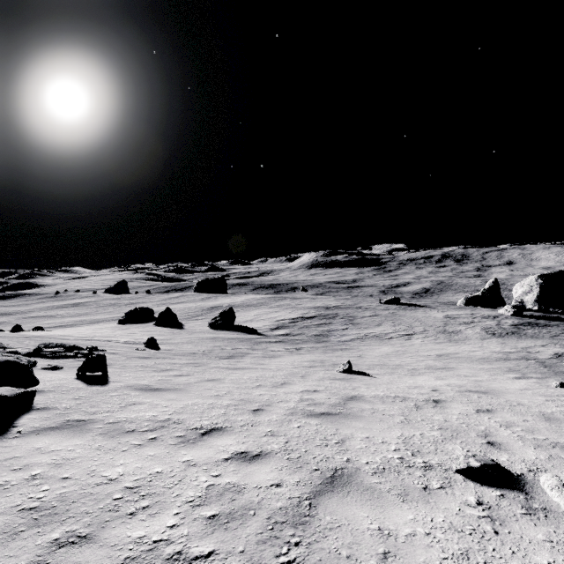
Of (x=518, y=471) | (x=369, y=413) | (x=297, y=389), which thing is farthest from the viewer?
(x=297, y=389)

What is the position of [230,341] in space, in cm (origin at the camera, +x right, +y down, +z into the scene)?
(-369, 426, 2020)

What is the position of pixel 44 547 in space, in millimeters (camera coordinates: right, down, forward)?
(-1734, 1940, 2059)

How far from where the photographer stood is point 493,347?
57.9 feet

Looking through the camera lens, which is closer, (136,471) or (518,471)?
(136,471)

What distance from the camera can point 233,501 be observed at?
2.73m

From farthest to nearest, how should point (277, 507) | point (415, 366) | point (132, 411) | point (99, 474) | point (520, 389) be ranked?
point (415, 366) > point (520, 389) > point (132, 411) > point (99, 474) > point (277, 507)

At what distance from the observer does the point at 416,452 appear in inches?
164

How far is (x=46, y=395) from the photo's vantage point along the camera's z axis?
222 inches

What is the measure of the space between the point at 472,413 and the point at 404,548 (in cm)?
533

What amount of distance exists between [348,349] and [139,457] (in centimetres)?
1569

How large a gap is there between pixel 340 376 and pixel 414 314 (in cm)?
2775

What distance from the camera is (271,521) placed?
249 centimetres

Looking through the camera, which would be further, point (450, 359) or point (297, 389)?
point (450, 359)

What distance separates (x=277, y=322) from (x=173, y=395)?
81.0 feet

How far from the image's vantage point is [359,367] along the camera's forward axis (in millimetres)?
12680

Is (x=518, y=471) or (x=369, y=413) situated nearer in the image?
(x=518, y=471)

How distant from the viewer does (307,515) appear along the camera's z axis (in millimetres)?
2600

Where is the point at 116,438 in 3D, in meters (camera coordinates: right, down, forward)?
(-2.37, 2.24, 4.04)

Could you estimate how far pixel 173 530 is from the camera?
2301 mm

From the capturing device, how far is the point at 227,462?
353 centimetres

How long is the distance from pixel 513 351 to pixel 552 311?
1145 inches

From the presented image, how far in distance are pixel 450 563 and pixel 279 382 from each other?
6.77 metres
